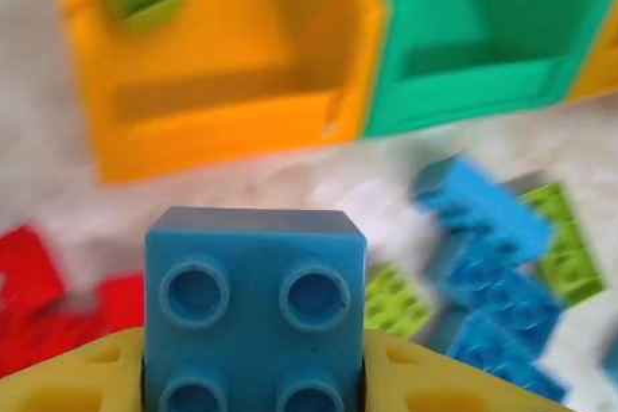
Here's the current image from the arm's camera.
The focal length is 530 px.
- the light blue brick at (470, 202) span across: 27 mm
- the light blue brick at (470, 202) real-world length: 70 mm
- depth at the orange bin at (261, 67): 275 mm
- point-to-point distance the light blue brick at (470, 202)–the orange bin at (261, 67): 123 mm
